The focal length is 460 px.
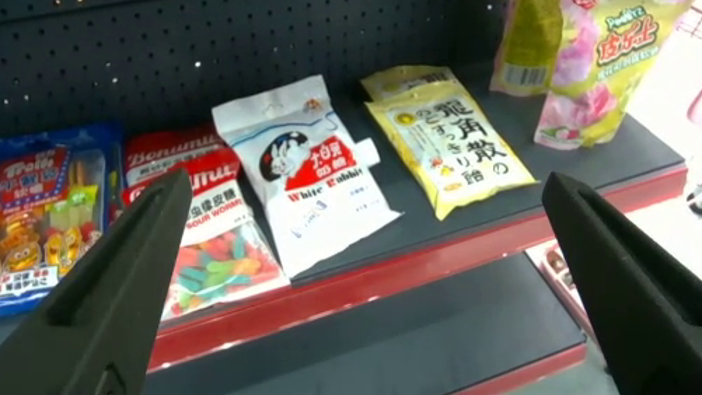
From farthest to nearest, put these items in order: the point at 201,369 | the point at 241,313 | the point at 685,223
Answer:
the point at 685,223 > the point at 201,369 > the point at 241,313

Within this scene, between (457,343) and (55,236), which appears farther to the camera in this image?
(457,343)

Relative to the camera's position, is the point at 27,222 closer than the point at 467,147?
Yes

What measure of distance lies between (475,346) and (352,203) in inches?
18.03

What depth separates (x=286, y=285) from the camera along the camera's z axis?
0.445 m

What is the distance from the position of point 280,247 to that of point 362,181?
113 mm

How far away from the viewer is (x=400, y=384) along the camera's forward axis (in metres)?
0.756

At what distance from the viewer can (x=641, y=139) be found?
1.981 ft

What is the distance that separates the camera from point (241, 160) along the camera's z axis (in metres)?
0.497

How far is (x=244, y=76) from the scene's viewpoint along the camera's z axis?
59.4 centimetres

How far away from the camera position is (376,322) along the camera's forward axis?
2.689 feet

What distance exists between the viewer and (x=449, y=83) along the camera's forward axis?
2.072 ft

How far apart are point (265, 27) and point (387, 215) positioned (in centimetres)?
27.6

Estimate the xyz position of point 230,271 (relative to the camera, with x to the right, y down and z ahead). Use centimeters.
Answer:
(-11.6, 7.1, 43.6)

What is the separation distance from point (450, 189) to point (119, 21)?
0.404m

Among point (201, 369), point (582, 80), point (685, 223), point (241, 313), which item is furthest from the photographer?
point (685, 223)

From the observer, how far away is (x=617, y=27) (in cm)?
50.4

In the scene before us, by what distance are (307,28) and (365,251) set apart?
0.979ft

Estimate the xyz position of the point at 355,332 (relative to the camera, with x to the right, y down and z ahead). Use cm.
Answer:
(0.7, 24.0, 80.7)

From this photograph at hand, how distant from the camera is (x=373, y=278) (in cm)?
47.5

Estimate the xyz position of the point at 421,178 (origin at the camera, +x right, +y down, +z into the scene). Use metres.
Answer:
(0.079, -0.021, 0.525)

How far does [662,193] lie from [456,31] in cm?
34.2
